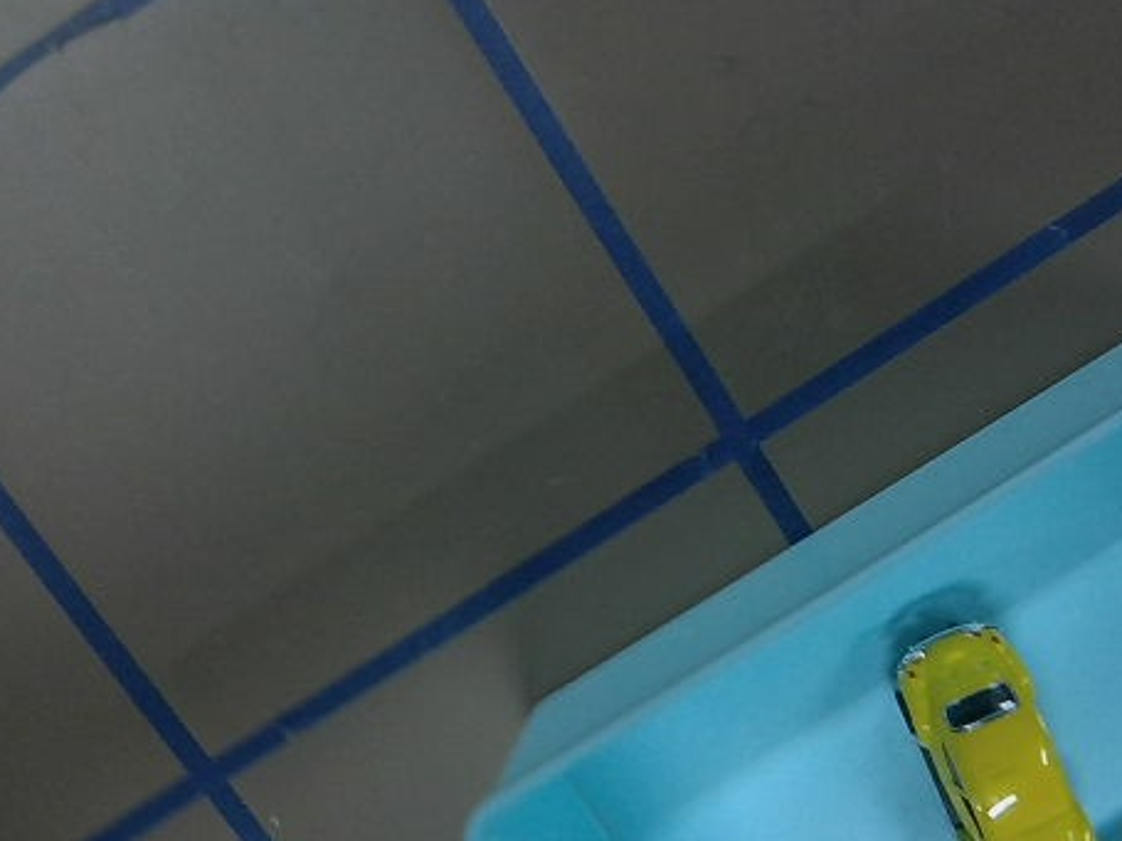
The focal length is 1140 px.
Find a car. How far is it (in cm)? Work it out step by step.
Pixel: (965, 689)
Endpoints: (937, 786), (1050, 736)
Span in pixels = sqrt((1050 - 937)^2 + (786 - 736)^2) = 124 px
True span ≈ 4.4 cm
Distance from the camera = focal length * true span / span in pixels = 1140 * 4.4 / 124 = 40.5 cm
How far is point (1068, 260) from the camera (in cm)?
42.3
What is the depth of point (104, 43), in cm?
40.3
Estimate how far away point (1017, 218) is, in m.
0.42
